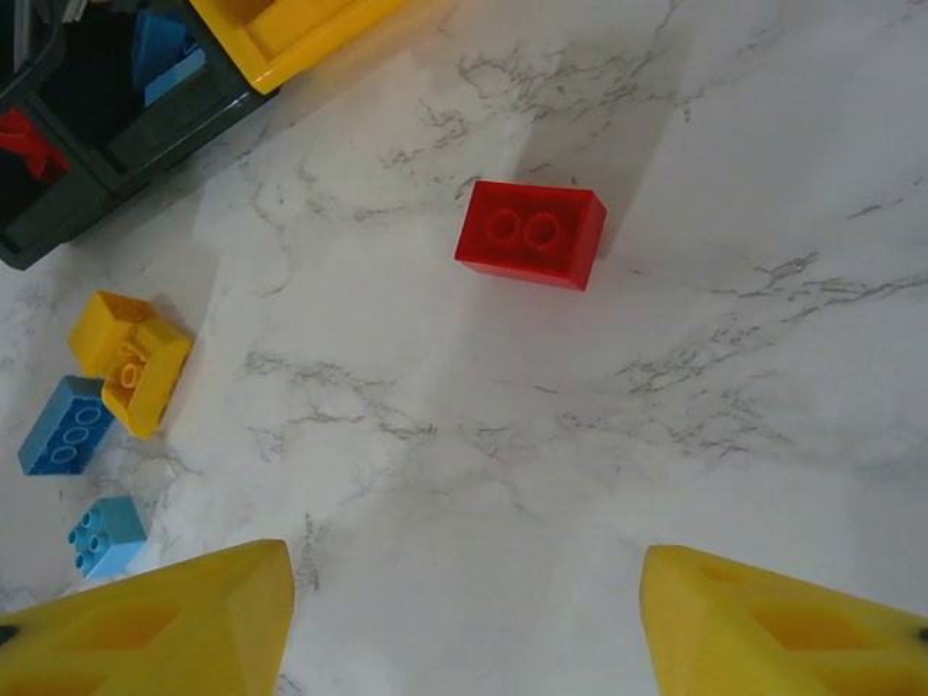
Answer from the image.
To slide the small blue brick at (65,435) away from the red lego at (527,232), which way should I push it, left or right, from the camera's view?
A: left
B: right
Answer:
A
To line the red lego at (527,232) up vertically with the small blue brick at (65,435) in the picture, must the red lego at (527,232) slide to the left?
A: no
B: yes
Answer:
B
